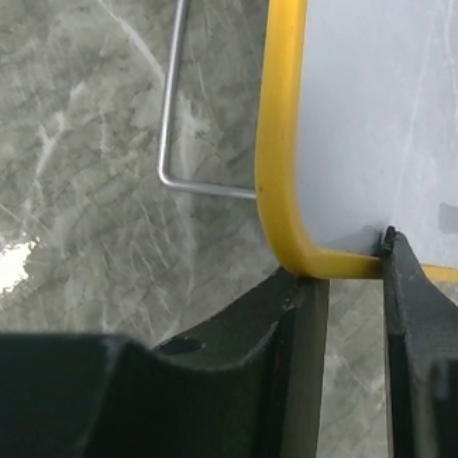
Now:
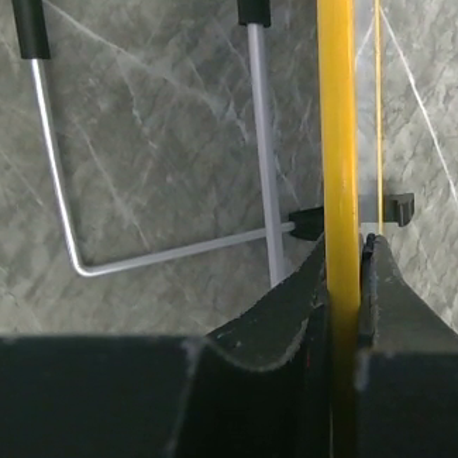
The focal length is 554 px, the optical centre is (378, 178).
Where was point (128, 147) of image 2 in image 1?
hidden
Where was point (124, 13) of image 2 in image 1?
out of view
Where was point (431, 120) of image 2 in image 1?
out of view
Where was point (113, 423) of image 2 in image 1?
on the gripper
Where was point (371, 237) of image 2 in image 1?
on the gripper
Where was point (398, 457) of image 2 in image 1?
on the gripper
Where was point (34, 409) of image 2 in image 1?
on the gripper
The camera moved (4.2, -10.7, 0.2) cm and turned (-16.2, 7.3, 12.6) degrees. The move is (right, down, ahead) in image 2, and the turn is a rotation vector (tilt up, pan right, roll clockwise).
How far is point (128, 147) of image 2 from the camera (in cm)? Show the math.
In image 1: hidden, so can't triangulate
Estimated depth ~ 25.5 cm
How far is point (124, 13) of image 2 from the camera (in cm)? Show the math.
In image 1: out of view, so can't triangulate
Estimated depth ~ 25.4 cm
